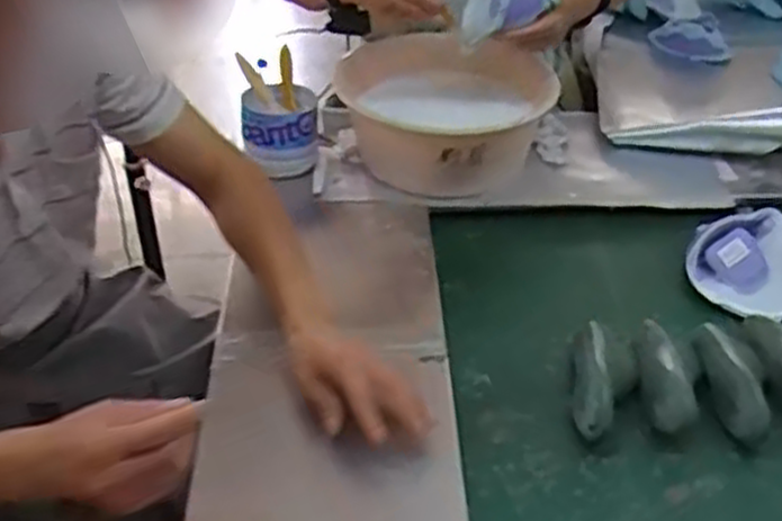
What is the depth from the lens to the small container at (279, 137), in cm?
122.9
